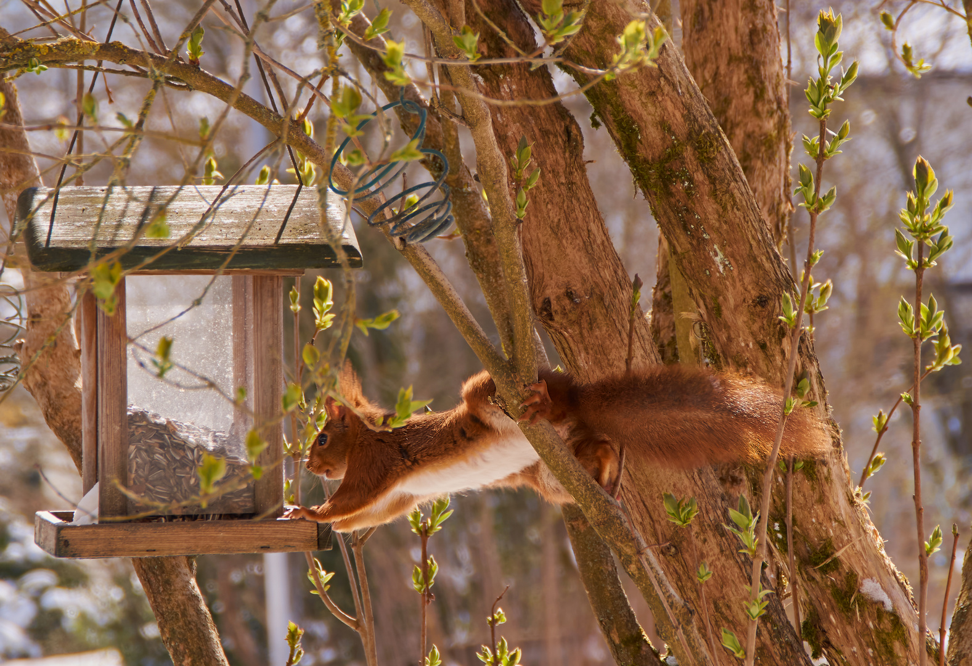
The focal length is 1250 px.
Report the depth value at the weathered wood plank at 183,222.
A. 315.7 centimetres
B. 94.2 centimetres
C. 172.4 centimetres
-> B
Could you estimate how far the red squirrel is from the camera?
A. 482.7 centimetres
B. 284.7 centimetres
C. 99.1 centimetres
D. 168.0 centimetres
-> C
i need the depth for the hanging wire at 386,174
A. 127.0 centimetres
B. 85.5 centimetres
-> B
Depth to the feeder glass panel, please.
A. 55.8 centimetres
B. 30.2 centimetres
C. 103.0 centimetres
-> C
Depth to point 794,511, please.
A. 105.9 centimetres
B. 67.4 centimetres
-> A
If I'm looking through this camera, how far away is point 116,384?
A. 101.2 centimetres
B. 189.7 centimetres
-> A
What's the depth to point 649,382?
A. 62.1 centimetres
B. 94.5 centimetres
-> B
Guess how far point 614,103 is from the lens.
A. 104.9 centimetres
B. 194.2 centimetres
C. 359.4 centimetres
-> A
